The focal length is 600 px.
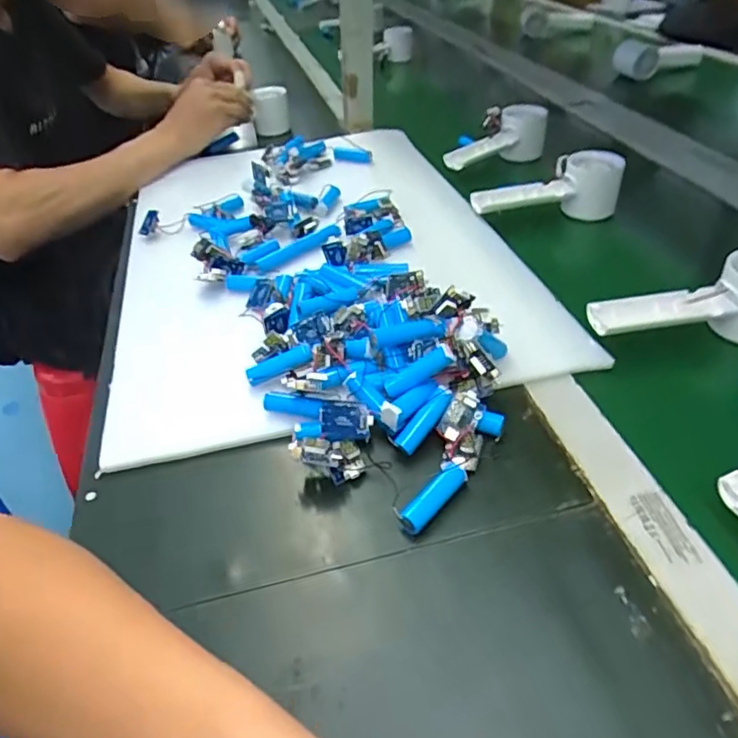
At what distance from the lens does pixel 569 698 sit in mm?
269

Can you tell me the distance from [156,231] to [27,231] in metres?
0.154

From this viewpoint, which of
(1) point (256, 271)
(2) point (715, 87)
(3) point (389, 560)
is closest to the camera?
(3) point (389, 560)

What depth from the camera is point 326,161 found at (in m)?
0.768

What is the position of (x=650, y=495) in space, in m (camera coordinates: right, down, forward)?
(0.164, 0.074, 0.347)

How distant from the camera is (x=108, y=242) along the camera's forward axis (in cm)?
76.2

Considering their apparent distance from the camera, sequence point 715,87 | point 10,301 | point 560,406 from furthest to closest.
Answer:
point 715,87 → point 10,301 → point 560,406

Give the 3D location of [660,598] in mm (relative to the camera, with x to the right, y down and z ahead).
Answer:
(146, 115, 299)

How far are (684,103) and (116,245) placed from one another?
1056 millimetres

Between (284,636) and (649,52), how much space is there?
3.626 feet

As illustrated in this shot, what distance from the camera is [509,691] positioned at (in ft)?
0.902

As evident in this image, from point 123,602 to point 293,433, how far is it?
0.529 ft

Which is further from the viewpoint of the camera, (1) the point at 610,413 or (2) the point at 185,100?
(2) the point at 185,100

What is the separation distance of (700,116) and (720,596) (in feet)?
3.829

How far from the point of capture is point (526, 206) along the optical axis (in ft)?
2.092

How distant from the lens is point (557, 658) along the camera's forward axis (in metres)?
0.281

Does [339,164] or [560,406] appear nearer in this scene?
[560,406]

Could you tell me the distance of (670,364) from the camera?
1.476ft

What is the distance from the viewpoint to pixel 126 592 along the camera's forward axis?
0.890ft

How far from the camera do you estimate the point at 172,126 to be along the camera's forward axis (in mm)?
762

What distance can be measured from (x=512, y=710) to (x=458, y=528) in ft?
0.313

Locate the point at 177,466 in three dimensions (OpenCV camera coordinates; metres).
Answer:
(-0.128, 0.064, 0.396)

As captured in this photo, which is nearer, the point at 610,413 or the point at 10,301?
the point at 610,413
